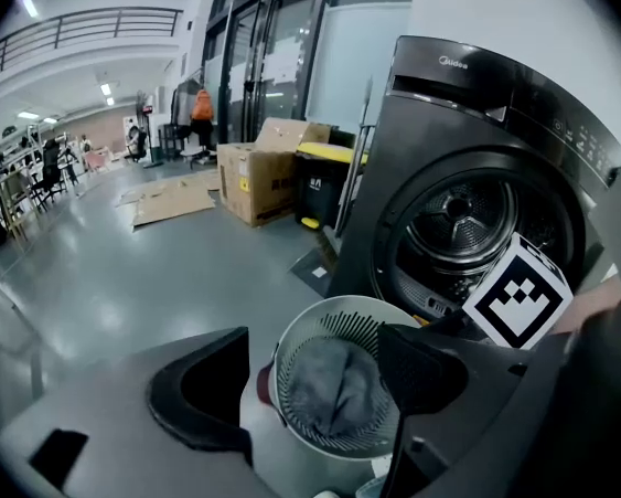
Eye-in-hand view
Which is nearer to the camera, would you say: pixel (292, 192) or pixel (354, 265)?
pixel (354, 265)
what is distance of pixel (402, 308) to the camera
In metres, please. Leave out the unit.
0.385
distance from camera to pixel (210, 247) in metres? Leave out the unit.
0.847
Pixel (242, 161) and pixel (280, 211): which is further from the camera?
pixel (280, 211)
